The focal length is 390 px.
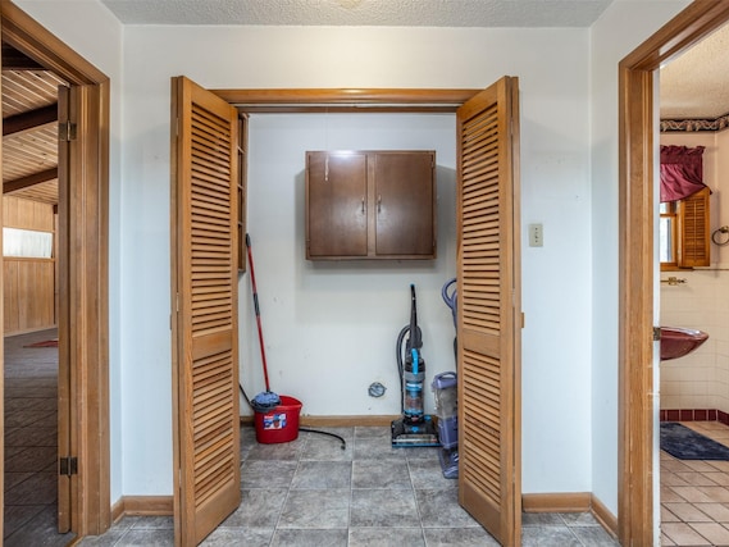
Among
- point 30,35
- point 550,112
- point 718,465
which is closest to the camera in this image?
point 30,35

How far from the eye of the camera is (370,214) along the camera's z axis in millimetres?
2820

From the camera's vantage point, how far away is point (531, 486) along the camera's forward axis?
197 cm

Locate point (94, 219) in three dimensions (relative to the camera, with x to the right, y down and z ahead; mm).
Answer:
(-1236, -246, 1829)

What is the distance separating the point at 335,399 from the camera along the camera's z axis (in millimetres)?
3104

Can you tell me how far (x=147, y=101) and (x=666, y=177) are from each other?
3.57 metres

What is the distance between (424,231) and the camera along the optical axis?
2.83m

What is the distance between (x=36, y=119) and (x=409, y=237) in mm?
3586

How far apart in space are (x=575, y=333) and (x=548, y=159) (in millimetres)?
881

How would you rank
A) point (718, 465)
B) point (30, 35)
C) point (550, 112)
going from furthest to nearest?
point (718, 465) → point (550, 112) → point (30, 35)

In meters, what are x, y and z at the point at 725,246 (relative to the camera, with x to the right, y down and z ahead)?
(2.77, -0.21, 2.98)

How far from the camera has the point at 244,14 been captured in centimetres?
189

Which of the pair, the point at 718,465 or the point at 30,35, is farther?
the point at 718,465

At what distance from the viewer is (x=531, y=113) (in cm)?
195

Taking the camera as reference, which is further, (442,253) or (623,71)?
(442,253)

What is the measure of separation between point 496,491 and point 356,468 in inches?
37.3

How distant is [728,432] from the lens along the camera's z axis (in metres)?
2.88

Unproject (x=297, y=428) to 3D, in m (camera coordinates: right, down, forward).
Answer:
(-0.48, 1.12, 2.87)

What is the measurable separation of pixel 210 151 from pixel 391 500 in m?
1.94

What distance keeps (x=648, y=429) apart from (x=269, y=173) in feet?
9.31

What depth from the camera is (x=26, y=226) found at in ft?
25.8

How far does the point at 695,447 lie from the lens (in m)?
2.64

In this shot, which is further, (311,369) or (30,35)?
(311,369)
